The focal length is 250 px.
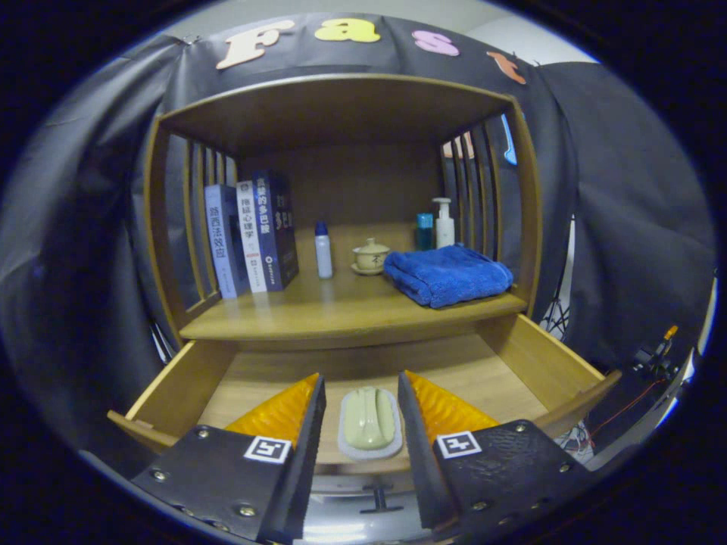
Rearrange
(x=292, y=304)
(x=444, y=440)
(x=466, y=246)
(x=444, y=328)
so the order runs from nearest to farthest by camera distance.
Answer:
(x=444, y=440), (x=292, y=304), (x=444, y=328), (x=466, y=246)

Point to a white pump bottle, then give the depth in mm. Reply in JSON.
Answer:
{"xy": [444, 222], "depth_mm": 544}

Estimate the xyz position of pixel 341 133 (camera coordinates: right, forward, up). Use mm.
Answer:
(-47, 471, 357)

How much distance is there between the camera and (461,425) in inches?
3.03

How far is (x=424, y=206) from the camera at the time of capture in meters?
0.62

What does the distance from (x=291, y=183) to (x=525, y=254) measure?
21.25 inches

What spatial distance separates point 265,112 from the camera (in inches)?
12.14

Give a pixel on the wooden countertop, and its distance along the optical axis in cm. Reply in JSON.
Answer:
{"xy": [325, 314], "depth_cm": 34.0}

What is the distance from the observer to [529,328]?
0.29 m

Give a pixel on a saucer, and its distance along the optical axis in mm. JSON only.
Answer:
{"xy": [367, 272], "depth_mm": 527}

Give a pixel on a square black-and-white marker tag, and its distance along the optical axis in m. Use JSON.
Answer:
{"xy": [267, 449], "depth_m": 0.057}

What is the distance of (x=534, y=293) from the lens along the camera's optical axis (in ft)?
1.03

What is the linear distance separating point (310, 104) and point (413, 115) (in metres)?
0.20

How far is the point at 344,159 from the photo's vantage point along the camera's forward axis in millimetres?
565

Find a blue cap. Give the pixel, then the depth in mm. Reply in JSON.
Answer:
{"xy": [322, 229], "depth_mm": 515}

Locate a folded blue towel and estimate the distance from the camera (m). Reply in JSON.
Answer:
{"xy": [447, 274], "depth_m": 0.338}

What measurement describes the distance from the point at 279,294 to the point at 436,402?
390 mm

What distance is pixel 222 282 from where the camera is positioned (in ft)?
1.40

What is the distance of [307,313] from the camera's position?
0.35 meters

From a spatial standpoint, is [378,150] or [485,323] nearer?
[485,323]

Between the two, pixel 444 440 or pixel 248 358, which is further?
pixel 248 358

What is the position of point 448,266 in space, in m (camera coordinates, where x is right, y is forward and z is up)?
(0.134, 0.376, 0.013)

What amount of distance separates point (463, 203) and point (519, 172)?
0.22m
